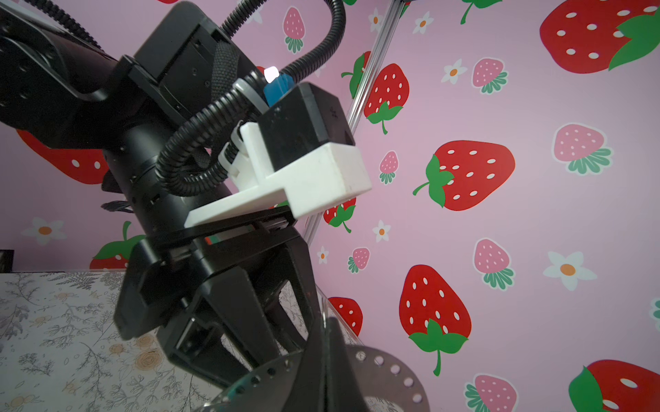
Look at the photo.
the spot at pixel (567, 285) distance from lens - 41 centimeters
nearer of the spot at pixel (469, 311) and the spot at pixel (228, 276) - the spot at pixel (228, 276)
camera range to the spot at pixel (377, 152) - 76 centimeters
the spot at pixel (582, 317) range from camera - 39 centimeters
